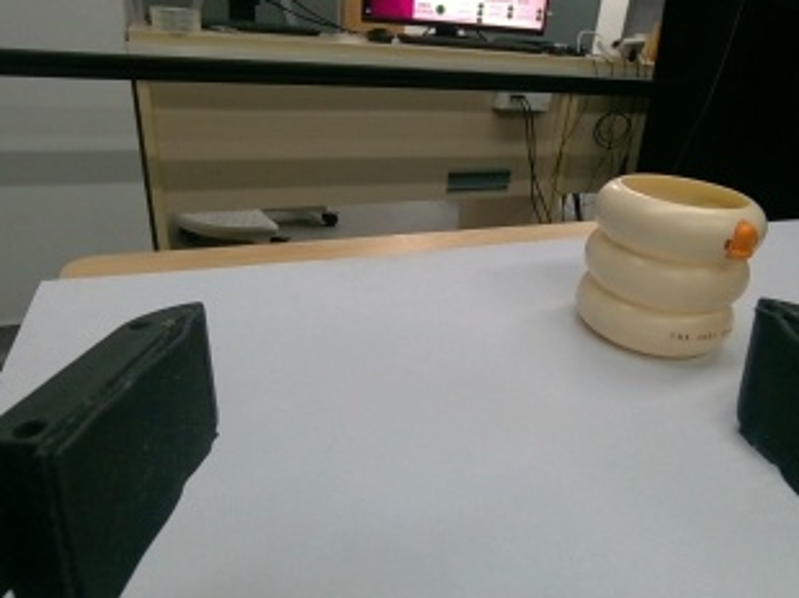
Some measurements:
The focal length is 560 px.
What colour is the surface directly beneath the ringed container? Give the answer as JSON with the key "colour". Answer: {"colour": "white"}
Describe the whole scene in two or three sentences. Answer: A cream-coloured container shaped like stacked rings, with a small orange detail on its side, stands on a white surface between two dark gripper jaws. Behind it is a desk with a lit monitor on top and cables hanging down.
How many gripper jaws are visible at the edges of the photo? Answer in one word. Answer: Two
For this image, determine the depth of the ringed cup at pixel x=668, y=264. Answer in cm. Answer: 33.3 cm from the camera.
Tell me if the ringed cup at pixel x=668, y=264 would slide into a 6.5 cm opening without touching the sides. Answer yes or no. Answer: no
